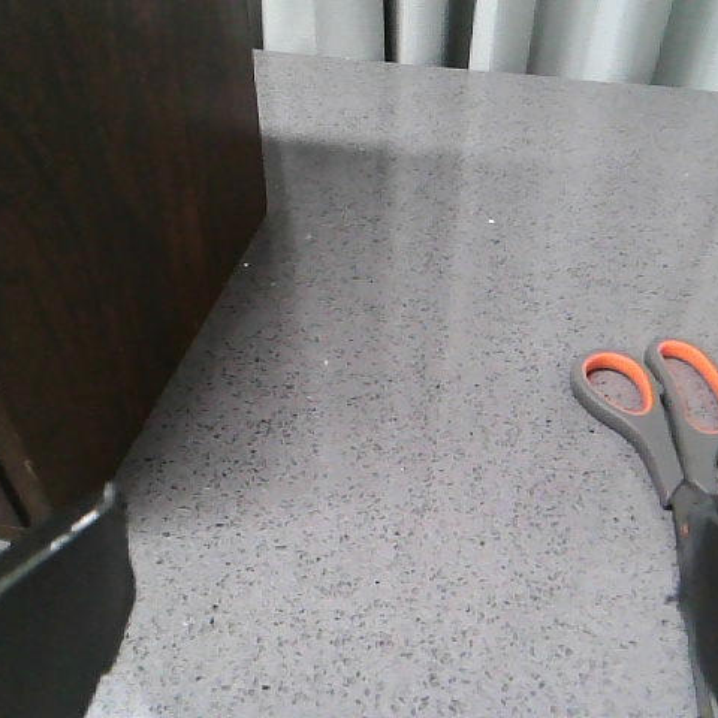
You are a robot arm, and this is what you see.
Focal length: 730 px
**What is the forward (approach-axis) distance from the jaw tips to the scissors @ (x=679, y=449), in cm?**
Estimated 19.4 cm.

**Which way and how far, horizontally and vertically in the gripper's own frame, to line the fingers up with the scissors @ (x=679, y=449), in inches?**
It's 4.7 in to the right and 3.6 in down.

